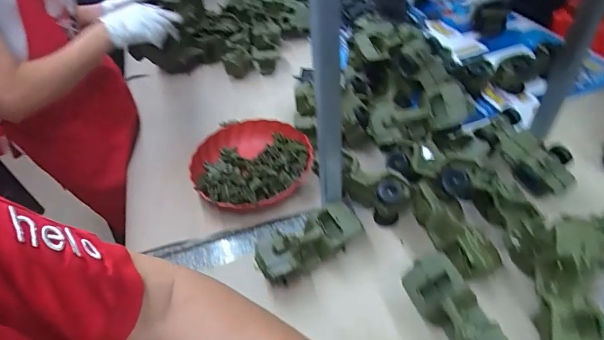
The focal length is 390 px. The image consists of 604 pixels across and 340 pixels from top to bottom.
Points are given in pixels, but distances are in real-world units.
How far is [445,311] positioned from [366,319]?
122 mm

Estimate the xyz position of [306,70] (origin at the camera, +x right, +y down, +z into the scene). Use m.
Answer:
(0.011, -0.272, 1.058)

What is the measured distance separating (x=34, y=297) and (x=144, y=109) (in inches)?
42.07

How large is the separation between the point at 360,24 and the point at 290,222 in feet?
2.19

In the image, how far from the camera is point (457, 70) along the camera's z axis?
0.91 metres

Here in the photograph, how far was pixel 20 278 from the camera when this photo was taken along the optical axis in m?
0.21

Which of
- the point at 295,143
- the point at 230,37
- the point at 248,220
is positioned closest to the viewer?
the point at 248,220

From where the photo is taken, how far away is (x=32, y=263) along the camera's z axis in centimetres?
21.4

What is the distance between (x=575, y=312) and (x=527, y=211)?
16.9cm

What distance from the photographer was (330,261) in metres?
0.64

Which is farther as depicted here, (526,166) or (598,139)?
(598,139)

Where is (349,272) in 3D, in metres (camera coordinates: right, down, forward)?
(0.078, 0.166, 0.630)

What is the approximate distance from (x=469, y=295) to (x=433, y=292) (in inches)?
2.09

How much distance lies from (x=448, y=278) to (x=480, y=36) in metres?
0.95

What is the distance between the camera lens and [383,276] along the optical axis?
2.009 feet

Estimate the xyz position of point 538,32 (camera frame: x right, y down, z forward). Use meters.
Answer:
(0.727, -0.422, 1.189)

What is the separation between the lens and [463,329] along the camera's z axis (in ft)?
1.64

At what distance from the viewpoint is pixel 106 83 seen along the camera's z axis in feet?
2.77

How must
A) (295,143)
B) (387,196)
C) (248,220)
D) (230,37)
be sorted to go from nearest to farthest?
1. (387,196)
2. (248,220)
3. (295,143)
4. (230,37)

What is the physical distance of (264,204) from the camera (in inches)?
27.69

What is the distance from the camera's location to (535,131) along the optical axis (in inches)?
30.93

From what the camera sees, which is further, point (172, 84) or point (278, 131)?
point (172, 84)

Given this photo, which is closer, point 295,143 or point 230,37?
point 295,143
